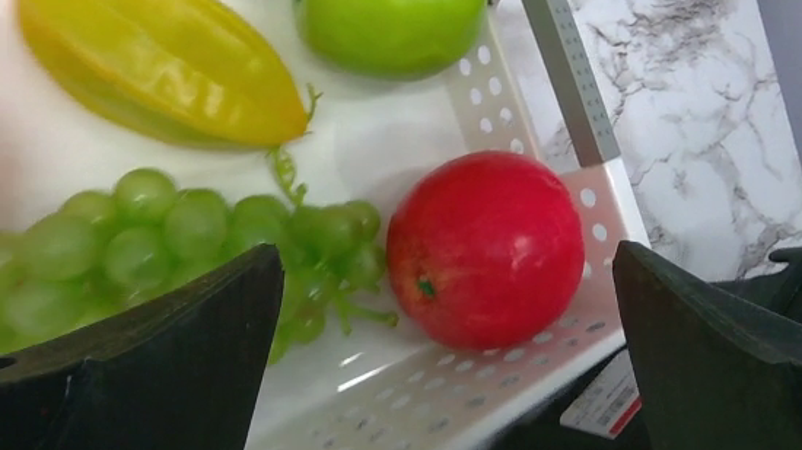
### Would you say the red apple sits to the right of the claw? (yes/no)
Yes

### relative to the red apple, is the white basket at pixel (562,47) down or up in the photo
Up

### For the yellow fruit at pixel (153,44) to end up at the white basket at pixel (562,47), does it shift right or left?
Right

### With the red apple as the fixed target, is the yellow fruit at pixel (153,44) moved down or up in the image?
Down

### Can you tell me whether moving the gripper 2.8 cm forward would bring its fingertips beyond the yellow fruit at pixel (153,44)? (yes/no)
No

